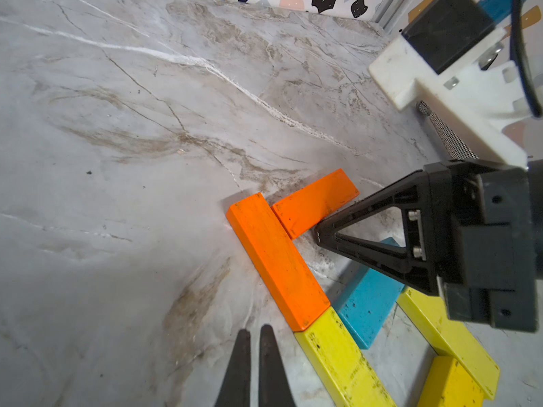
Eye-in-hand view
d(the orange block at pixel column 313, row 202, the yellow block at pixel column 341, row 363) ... 10.4 centimetres
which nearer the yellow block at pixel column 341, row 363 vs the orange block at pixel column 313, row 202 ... the yellow block
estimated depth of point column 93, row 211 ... 13.2 centimetres
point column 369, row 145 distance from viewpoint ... 28.7 centimetres
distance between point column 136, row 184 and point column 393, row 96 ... 16.7 centimetres
